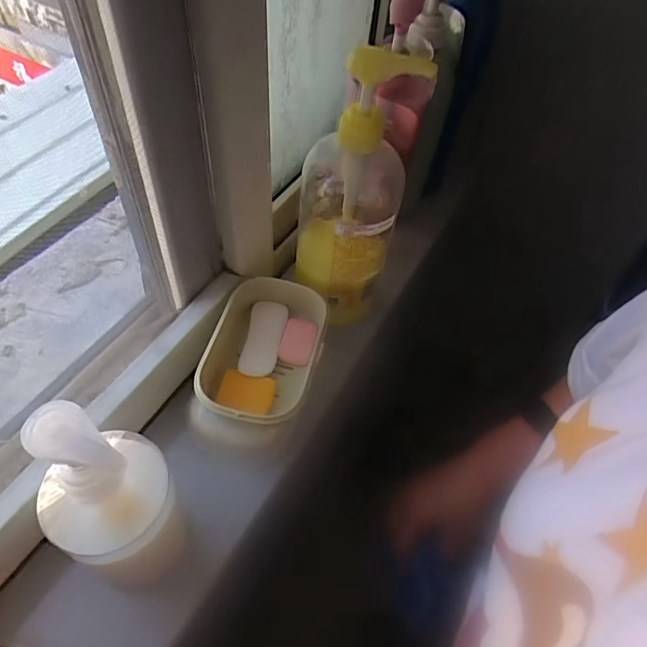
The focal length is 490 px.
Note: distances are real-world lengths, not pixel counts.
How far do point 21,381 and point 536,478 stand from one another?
0.45 m

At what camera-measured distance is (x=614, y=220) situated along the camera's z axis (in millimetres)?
691

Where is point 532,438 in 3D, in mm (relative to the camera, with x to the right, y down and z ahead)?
(189, 104, 446)

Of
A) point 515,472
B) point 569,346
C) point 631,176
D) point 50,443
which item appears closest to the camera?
point 50,443

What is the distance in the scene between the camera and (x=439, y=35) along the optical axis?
1.583 ft

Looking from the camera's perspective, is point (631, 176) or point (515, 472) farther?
point (631, 176)

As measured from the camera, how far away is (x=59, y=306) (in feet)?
1.75

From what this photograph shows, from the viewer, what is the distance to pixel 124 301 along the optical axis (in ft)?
1.73

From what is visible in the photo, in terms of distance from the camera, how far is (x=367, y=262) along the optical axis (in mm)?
438

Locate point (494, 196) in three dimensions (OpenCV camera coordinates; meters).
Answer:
(0.232, -0.172, 0.672)

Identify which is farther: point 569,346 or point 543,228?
point 569,346

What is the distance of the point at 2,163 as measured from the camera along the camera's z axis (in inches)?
31.12

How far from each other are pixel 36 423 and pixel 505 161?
61.3cm

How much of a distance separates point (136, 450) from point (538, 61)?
58.0cm

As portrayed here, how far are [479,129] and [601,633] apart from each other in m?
0.54

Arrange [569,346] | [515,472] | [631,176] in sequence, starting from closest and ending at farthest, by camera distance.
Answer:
1. [515,472]
2. [631,176]
3. [569,346]

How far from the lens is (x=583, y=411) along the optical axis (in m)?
0.29

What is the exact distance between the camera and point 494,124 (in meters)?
0.60

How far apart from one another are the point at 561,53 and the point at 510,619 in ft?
1.92

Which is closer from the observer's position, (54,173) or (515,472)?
(515,472)

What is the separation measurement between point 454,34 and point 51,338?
1.695 ft

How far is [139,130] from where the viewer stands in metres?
0.30

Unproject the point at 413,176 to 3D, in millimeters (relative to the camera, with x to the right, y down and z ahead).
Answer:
(108, -177, 595)
